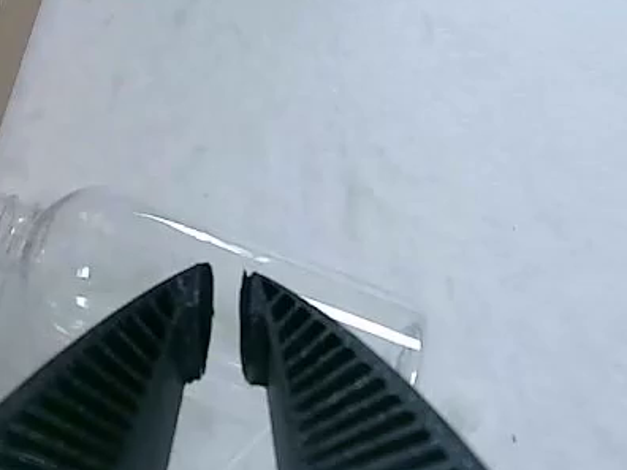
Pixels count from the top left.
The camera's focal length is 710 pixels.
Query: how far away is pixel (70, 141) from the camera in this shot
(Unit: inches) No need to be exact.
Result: 8 inches
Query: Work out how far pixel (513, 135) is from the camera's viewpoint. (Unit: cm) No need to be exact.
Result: 27 centimetres
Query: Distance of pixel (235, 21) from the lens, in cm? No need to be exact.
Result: 26 centimetres
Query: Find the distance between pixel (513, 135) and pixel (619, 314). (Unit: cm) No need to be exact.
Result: 7 centimetres
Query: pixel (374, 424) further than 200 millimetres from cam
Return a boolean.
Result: False
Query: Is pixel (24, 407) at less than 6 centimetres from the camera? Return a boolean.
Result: False
